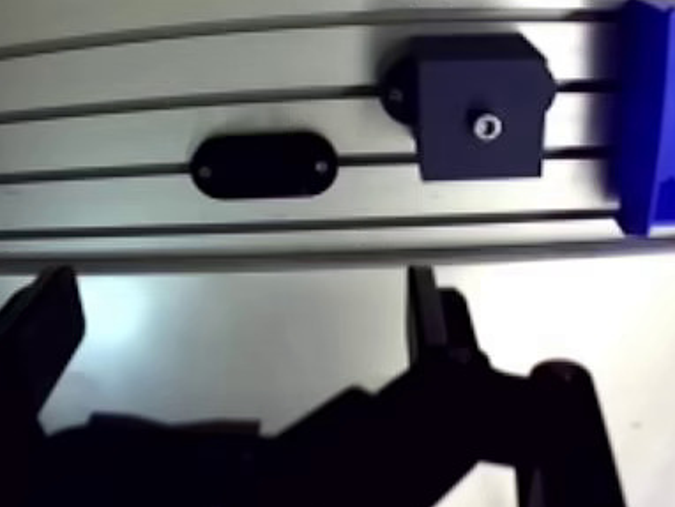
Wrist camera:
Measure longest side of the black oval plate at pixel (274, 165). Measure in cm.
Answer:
10.1 centimeters
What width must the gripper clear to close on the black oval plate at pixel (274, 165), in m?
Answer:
0.042 meters
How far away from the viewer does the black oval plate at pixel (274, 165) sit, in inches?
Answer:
18.1 inches
